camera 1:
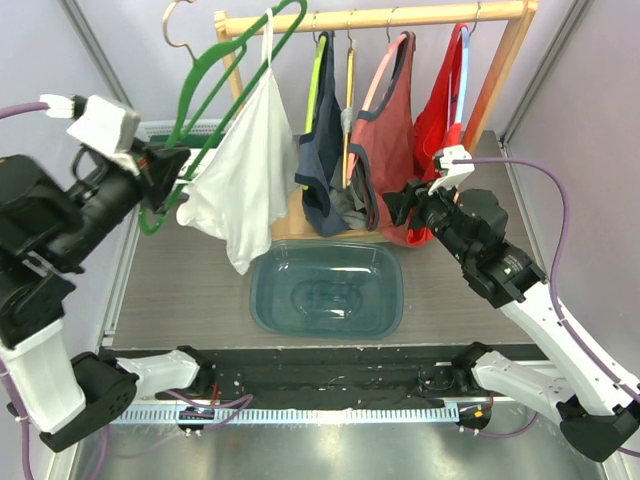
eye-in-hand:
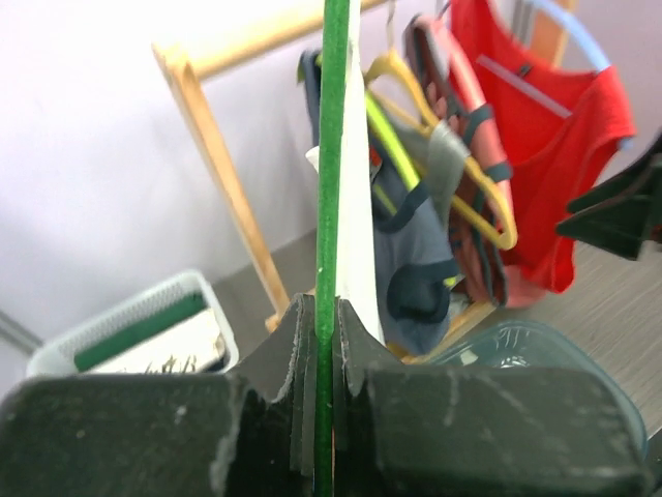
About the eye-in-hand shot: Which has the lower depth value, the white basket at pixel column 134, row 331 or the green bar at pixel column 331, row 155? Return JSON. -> {"estimate": "green bar"}
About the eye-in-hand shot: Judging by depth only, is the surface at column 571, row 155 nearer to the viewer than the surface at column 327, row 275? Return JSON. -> {"estimate": false}
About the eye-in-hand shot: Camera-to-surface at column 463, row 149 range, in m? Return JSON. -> {"estimate_m": 0.400}
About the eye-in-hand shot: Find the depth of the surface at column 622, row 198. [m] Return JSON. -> {"estimate_m": 0.379}
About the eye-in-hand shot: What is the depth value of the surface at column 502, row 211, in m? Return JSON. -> {"estimate_m": 0.380}
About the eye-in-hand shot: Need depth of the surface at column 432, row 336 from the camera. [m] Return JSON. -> {"estimate_m": 0.605}
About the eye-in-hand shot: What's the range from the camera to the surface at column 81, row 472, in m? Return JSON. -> {"estimate_m": 0.029}
